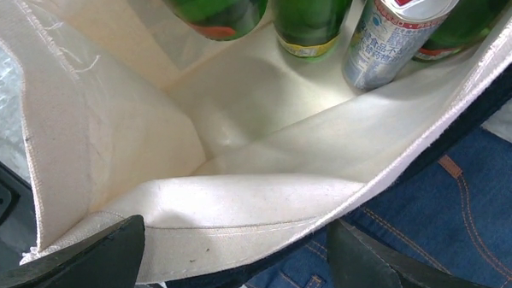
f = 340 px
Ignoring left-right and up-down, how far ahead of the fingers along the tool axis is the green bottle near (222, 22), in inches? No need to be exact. Still 5 inches.
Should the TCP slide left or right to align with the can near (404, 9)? From what I can see, right.
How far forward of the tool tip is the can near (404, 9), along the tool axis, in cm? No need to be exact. Still 13 centimeters.
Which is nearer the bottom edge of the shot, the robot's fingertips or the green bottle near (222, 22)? The robot's fingertips are closer to the bottom edge than the green bottle near (222, 22).
